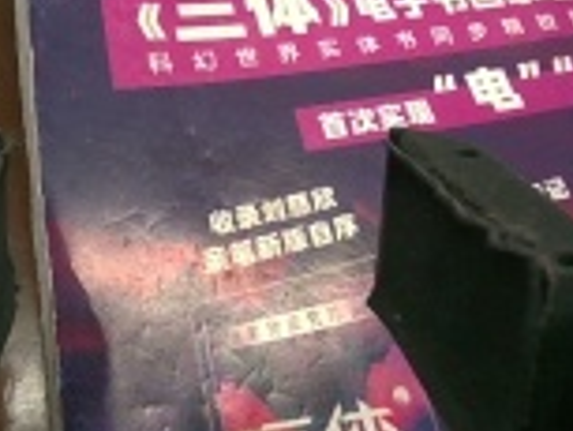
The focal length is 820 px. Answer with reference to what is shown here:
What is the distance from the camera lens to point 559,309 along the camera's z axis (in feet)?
0.244

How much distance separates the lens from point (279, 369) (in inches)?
5.37

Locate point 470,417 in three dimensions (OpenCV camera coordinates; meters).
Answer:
(0.017, 0.020, 0.088)

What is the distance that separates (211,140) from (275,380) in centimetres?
4.6

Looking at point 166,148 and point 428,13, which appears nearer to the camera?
point 166,148

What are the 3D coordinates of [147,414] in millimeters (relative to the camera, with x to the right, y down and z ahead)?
(-22, 30, 126)

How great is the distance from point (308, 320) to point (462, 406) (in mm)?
55

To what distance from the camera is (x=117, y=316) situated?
0.434 ft

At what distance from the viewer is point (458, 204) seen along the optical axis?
3.43 inches

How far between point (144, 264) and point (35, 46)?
1.92 inches

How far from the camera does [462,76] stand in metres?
0.183

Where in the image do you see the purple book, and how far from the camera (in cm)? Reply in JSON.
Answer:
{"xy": [327, 185], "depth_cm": 15.8}

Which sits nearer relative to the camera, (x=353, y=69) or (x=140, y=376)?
(x=140, y=376)

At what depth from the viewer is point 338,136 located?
16.4cm

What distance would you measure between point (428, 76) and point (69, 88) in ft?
0.253

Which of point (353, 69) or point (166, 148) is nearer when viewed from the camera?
point (166, 148)

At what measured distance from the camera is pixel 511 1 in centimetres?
19.9

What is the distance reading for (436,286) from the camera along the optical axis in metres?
0.091
